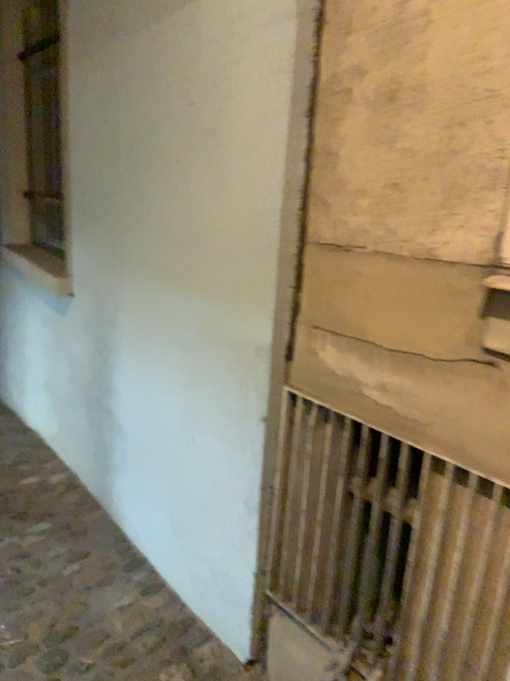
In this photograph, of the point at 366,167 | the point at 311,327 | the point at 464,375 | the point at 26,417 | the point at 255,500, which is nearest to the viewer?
the point at 464,375

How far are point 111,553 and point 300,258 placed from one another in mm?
1534

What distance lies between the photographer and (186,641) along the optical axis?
181cm

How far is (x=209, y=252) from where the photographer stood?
1.66 metres

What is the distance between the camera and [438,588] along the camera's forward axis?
1186 mm

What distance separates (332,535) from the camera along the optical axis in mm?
1418

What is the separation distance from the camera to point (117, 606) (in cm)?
197

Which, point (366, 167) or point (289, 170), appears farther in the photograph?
point (289, 170)

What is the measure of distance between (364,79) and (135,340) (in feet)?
4.46

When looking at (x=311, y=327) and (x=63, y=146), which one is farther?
(x=63, y=146)

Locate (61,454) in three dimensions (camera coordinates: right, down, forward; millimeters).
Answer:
(-1079, 681, 3191)

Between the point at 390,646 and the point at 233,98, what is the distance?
4.59ft

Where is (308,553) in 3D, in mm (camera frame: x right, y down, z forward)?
(141, 574, 1488)

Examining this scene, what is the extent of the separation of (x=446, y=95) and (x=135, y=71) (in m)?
1.32

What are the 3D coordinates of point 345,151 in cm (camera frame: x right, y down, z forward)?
(20, -40, 125)

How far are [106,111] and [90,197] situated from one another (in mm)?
411

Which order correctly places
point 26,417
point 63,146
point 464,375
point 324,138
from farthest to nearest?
1. point 26,417
2. point 63,146
3. point 324,138
4. point 464,375

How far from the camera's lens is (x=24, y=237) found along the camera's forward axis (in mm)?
3680

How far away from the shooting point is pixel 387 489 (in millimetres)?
1281

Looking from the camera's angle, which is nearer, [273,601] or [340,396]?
[340,396]

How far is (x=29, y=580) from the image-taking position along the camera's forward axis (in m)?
2.13

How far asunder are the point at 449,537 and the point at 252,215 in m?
0.87

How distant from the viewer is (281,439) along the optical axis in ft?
4.84
